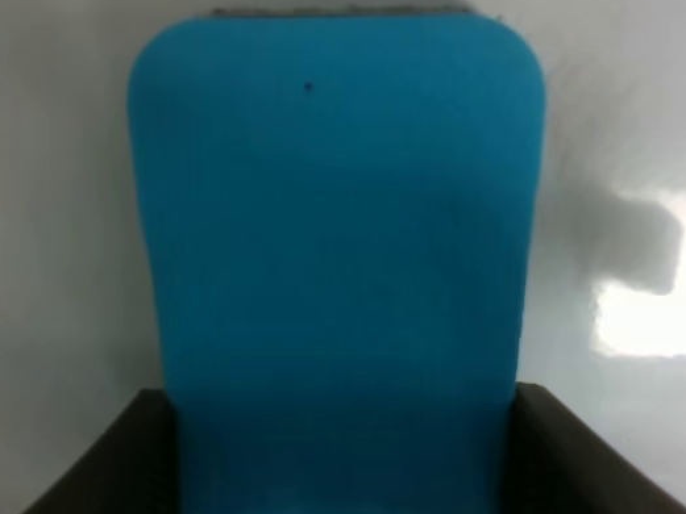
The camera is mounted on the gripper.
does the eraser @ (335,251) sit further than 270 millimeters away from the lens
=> No
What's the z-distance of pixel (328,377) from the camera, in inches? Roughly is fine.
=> The depth is 5 inches.
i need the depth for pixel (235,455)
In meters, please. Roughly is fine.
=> Around 0.12 meters.
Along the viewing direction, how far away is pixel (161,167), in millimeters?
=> It's about 108 millimeters away.
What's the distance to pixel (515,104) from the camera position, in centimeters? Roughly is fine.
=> About 11 centimeters from the camera.
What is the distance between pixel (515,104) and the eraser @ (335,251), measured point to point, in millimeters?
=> About 31 millimeters.
